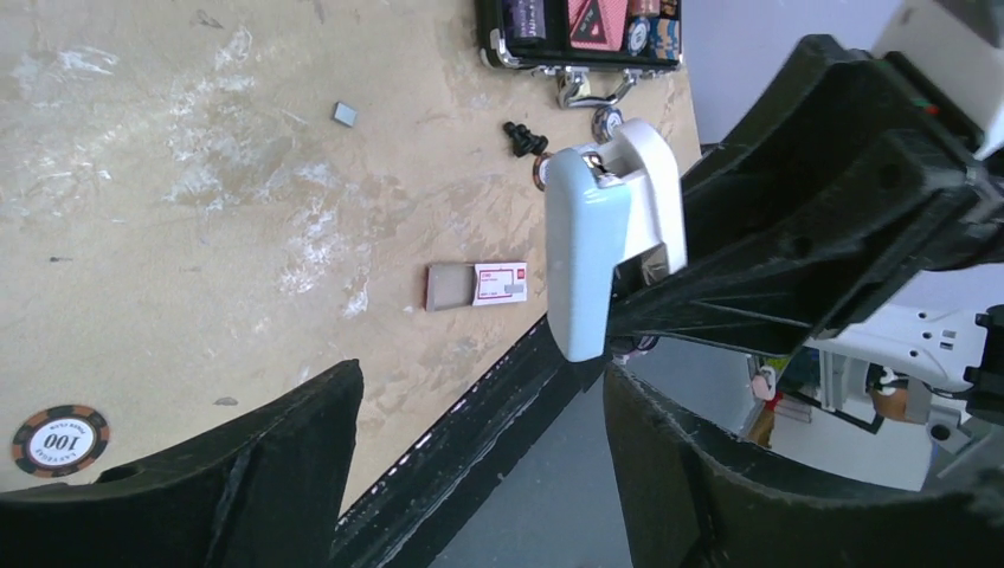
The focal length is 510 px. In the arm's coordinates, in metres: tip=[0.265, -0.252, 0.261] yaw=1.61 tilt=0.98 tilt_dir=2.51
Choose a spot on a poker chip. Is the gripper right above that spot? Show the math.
Poker chip: pixel (60, 438)
Where the gripper would land: (230, 287)
Gap right in the image ~ -0.090 m
Gap up in the image ~ -0.076 m
Image right, in the arm's axes = (cos(yaw), sin(yaw)) = (cos(1.61), sin(1.61)) = (-0.039, 0.999)
Image up, in the arm's axes = (-sin(yaw), cos(yaw)) = (-0.999, -0.039)
Move = gap right * image right + gap up * image up = -0.090 * (-0.039, 0.999) + (-0.076) * (-0.999, -0.039) = (0.079, -0.087) m
Target = tip + move = (0.265, -0.252) + (0.079, -0.087) = (0.344, -0.339) m
Length of the move = sqrt(0.079**2 + (-0.087)**2) = 0.118 m
Lined up (within 0.02 m)? 0.118 >= 0.02, so no
